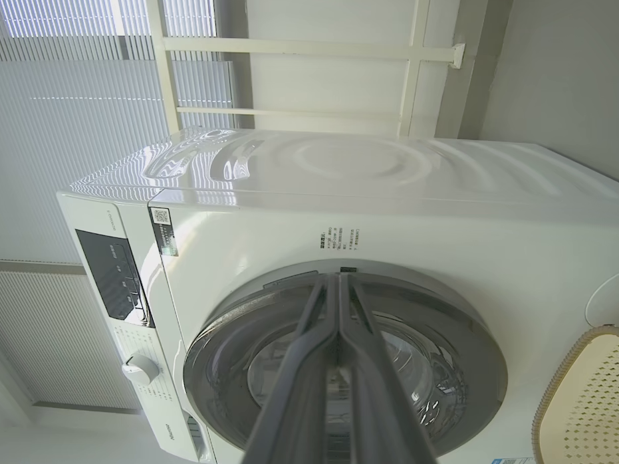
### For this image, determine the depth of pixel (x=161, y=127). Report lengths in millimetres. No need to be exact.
1163 mm

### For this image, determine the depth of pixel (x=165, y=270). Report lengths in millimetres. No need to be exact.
415 mm

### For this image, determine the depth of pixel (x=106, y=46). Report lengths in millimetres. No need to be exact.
1053 mm

